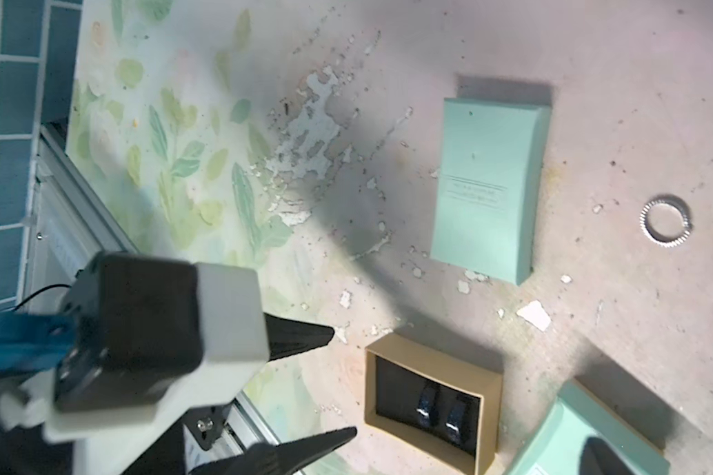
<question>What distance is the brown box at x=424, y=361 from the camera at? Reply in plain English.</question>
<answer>Roughly 26.3 centimetres from the viewpoint.</answer>
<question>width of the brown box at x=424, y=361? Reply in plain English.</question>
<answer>I'd say 5.4 centimetres.</answer>
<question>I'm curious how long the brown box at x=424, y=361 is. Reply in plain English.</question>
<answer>Probably 8.3 centimetres.</answer>
